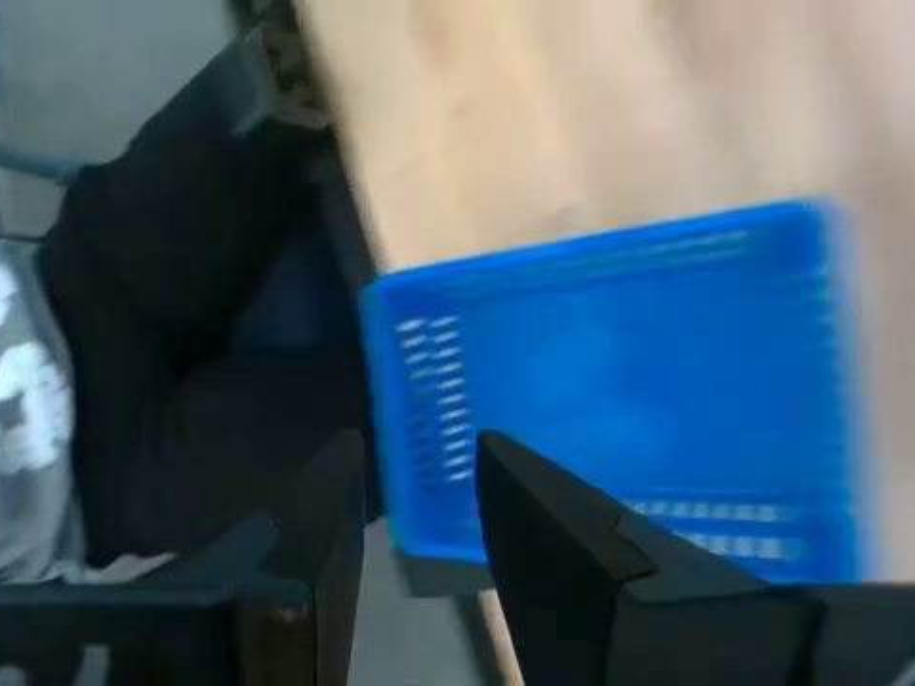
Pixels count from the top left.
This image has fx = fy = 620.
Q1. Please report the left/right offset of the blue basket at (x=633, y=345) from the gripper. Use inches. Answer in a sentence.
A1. I need to move sideways to line up with the blue basket at (x=633, y=345), and the move is 3.8 inches right.

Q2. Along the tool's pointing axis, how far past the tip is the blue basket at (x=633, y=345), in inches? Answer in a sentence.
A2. Only counting the approach direction, the blue basket at (x=633, y=345) is forward of the fingertip plane by 5.5 inches.

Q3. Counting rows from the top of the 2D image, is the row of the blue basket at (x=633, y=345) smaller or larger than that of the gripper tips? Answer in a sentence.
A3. The row number is smaller for the blue basket at (x=633, y=345).

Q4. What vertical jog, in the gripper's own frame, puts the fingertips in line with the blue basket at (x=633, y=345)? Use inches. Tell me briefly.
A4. Go 1.2 inches down.

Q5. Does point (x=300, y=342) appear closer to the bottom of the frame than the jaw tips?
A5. No.

